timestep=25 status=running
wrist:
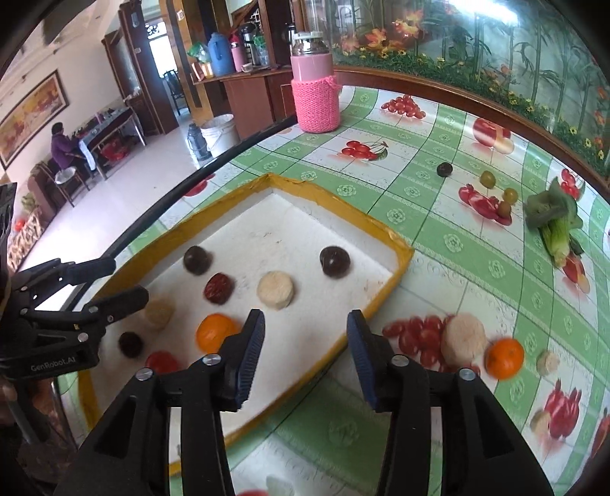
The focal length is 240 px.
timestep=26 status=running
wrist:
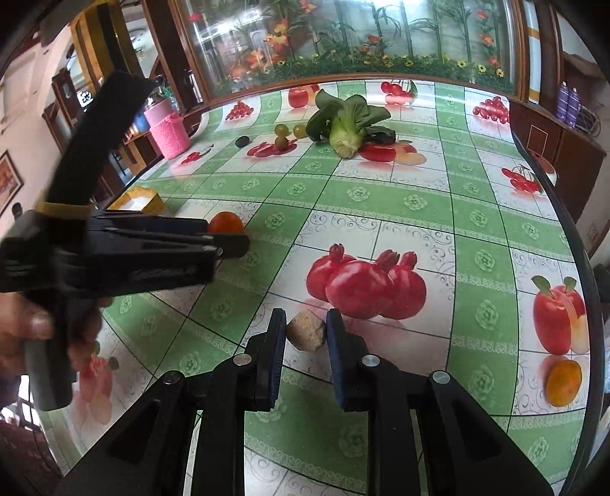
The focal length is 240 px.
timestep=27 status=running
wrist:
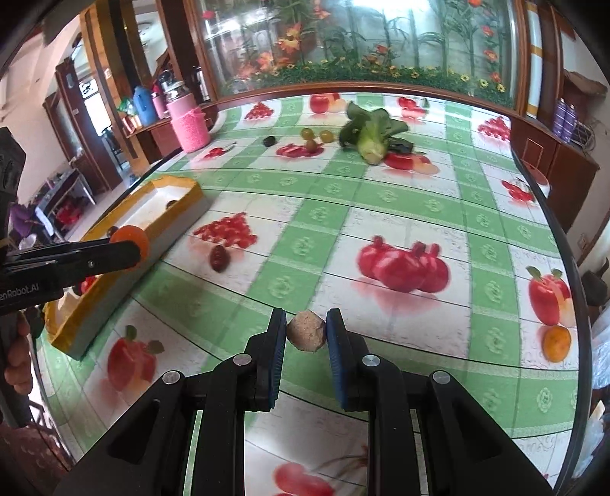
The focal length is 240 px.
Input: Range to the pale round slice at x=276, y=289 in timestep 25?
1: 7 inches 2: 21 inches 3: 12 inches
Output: 1
